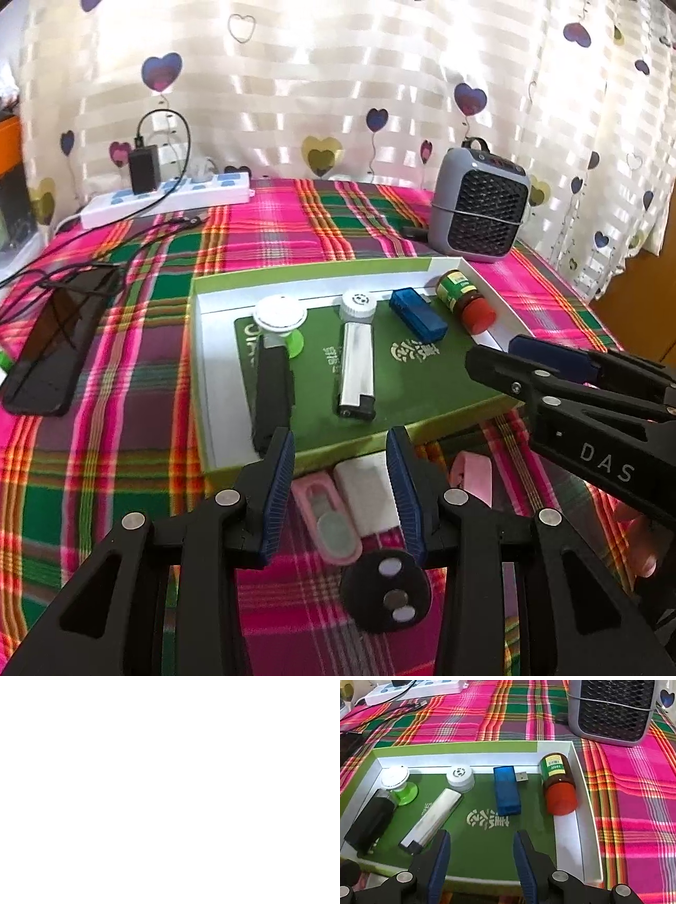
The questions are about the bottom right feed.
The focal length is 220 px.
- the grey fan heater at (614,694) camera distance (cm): 19.8
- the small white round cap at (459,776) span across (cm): 2.7
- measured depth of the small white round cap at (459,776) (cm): 21.5
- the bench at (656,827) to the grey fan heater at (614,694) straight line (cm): 15.3
